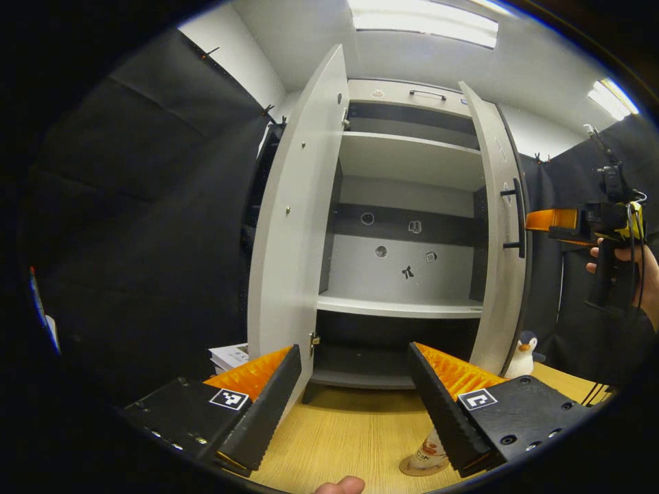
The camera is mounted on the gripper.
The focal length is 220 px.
| the spot at pixel 215,147 depth value | 85 cm |
| farther object (the spot at pixel 302,120 | the spot at pixel 221,248) | The spot at pixel 221,248 |
| camera range to the spot at pixel 353,379 | 46 cm |
